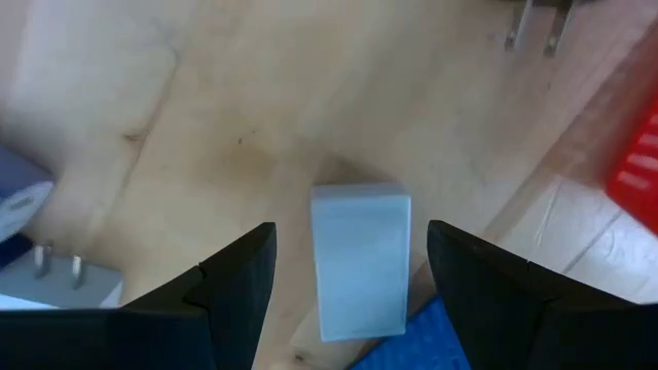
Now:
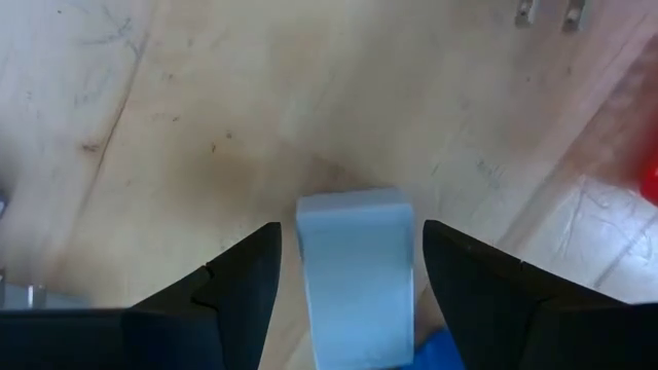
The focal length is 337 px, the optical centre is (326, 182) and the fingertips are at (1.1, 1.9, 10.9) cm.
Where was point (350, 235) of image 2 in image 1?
[356, 220]
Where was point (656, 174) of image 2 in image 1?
[618, 177]
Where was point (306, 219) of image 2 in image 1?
[318, 206]
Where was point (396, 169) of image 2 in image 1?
[397, 164]
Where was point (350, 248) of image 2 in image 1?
[355, 231]
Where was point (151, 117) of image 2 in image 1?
[186, 113]
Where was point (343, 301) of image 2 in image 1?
[348, 277]
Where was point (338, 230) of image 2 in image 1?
[346, 216]
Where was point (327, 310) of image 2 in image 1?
[334, 286]
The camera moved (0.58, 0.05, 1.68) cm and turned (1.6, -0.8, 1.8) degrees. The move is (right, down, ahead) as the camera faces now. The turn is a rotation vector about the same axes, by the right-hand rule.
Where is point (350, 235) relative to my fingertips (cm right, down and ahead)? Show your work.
Same point in image 1: (356, 220)
Lens distortion: small
Corrected for the turn = (356, 220) rotated by (-1.6, 0.8, -1.8) degrees = (362, 229)
Disparity in x = 362 − 350 = 12 px
Pixels from centre = 362 − 326 = 36 px
Depth = (focal length × move right − pixels from centre × move ahead) ÷ disparity = (337 × 0.58 − 36 × 1.68) ÷ 12 = (195.46 − 60.48) ÷ 12 = 134.98 ÷ 12 = 11.2 cm
Right of the camera = (x − centre x) × depth ÷ focal length = (350 − 326) × 11.2 ÷ 337 = 0.8 cm
Down from the camera = (y − centre y) × depth ÷ focal length = (235 − 182) × 11.2 ÷ 337 = 1.8 cm
Offset = (right, down, depth) − fingertips = (0.8, 1.8, 11.2) − (1.1, 1.9, 10.9) = (-0.3, -0.1, 0.3) cm
Between the fingers? yes
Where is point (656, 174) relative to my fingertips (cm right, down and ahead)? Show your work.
Same point in image 1: (618, 177)
Lens distortion: small
Corrected for the turn = (618, 177) rotated by (-1.6, 0.8, -1.8) degrees = (626, 177)
Disparity in x = 626 − 656 = -30 px
Pixels from centre = 626 − 326 = 300 px
Depth = (focal length × move right − pixels from centre × move ahead) ÷ disparity = (337 × 0.58 − 300 × 1.68) ÷ (-30) = (195.46 − 504) ÷ (-30) = -308.54 ÷ (-30) = 10.3 cm
Right of the camera = (x − centre x) × depth ÷ focal length = (656 − 326) × 10.3 ÷ 337 = 10.1 cm
Down from the camera = (y − centre y) × depth ÷ focal length = (174 − 182) × 10.3 ÷ 337 = -0.2 cm
Offset = (right, down, depth) − fingertips = (10.1, -0.2, 10.3) − (1.1, 1.9, 10.9) = (9.0, -2.1, -0.6) cm
Between the fingers? no
